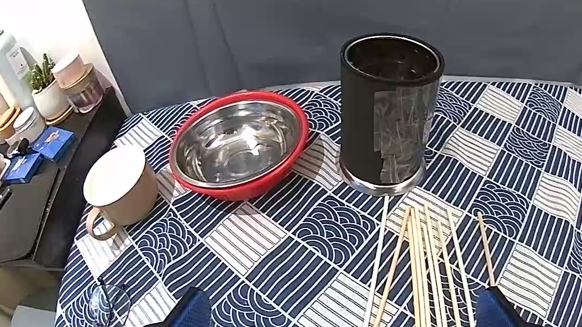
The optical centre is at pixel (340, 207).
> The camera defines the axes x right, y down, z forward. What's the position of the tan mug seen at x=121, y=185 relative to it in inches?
-10.5, -0.6, 13.2
